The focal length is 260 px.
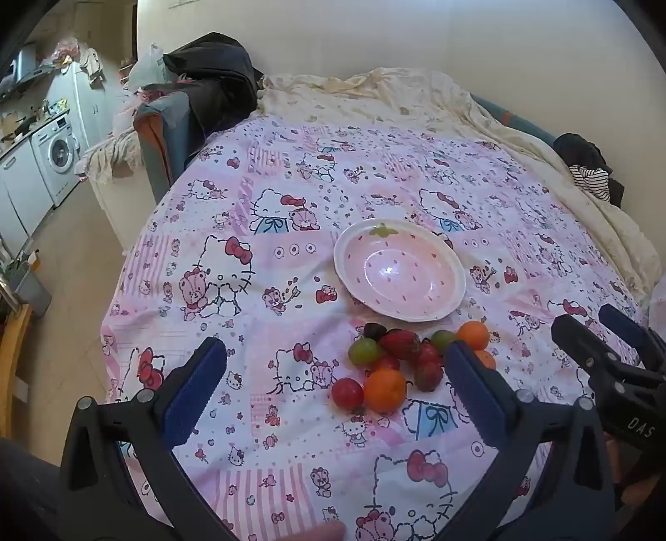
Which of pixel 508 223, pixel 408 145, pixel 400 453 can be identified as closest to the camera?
pixel 400 453

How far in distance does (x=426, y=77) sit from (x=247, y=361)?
170.9 cm

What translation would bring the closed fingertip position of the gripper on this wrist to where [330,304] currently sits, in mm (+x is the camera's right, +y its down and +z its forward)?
(-5, 10, 176)

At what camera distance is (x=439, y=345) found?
0.912 feet

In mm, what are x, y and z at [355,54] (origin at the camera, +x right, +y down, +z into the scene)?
(130, -1328, 1190)

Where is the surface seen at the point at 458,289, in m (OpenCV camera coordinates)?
(0.178, 0.032, 0.339)

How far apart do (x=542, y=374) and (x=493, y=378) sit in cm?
30.1

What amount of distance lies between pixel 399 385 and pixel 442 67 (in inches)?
77.11

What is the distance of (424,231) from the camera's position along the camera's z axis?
1.366 ft

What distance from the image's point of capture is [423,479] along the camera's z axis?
16.2 cm

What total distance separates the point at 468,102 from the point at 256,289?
1.519 metres

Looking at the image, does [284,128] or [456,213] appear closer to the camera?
[456,213]

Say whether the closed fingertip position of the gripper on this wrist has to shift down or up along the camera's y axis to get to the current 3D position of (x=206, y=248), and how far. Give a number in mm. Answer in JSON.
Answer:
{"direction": "up", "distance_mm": 61}

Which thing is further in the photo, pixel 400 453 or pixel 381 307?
pixel 381 307

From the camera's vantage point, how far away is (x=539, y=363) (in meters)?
0.253

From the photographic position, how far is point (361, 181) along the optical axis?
0.535 m

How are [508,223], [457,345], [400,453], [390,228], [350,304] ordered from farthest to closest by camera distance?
[508,223] → [390,228] → [350,304] → [400,453] → [457,345]

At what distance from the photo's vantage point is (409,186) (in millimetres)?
537

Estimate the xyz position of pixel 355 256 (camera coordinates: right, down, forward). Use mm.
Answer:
(30, -16, 382)

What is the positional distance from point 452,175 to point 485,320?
436mm

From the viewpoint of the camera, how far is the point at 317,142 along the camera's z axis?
0.656 m

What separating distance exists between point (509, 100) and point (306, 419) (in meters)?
1.644

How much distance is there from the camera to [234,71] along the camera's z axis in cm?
82.5

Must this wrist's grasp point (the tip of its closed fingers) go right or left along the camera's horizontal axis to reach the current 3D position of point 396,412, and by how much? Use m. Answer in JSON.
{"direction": "right", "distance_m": 0.059}

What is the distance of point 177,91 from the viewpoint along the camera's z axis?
1.461 feet

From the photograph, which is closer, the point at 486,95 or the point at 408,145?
the point at 408,145

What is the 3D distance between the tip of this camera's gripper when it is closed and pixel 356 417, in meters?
0.140
